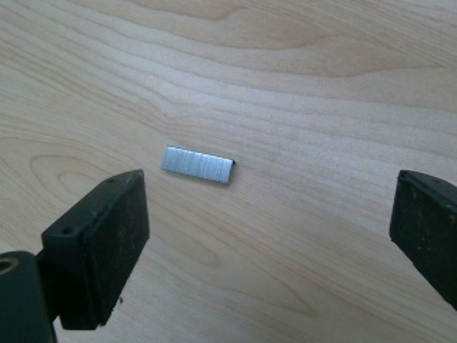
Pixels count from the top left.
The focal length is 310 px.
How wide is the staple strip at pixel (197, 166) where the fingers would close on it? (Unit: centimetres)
1.1 centimetres
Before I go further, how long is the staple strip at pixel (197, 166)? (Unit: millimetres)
36 millimetres
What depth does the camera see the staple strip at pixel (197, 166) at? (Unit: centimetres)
15.5 centimetres
